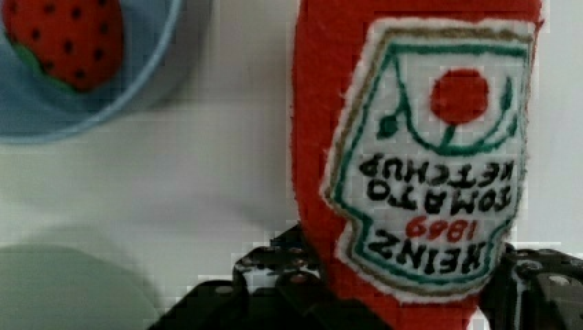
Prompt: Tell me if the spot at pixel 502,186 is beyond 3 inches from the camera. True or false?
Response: True.

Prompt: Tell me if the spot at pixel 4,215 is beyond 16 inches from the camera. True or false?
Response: False.

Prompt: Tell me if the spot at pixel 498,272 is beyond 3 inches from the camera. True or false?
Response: True.

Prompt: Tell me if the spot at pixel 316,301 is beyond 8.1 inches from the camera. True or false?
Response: False.

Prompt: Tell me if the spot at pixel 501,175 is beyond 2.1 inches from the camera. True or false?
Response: True.

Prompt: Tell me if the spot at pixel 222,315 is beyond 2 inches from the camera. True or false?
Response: True.

